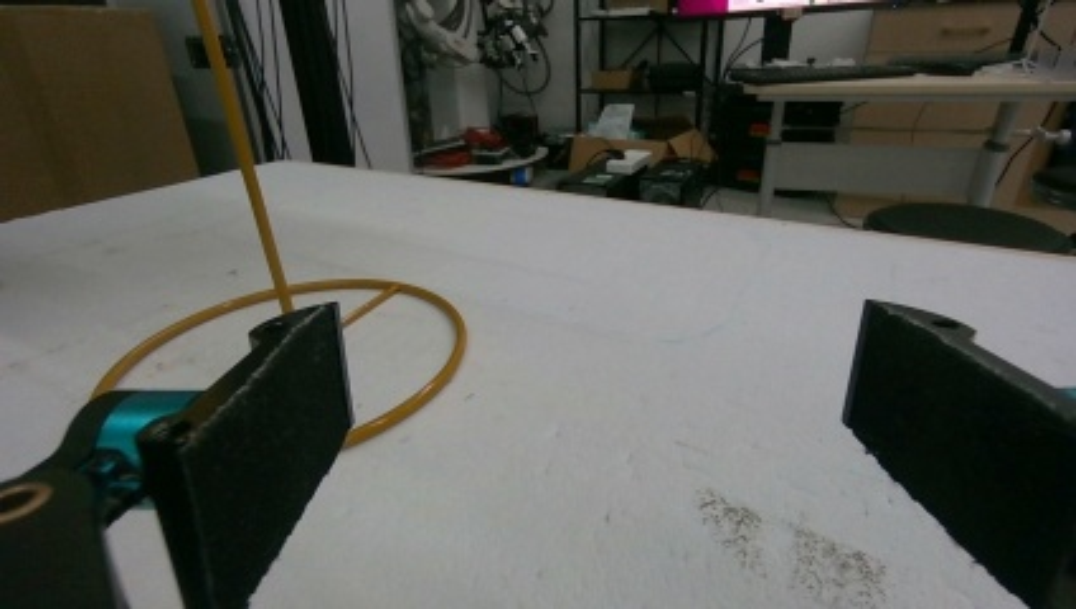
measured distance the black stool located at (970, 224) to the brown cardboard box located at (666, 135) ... 155.8 cm.
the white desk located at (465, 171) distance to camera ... 251.3 cm.
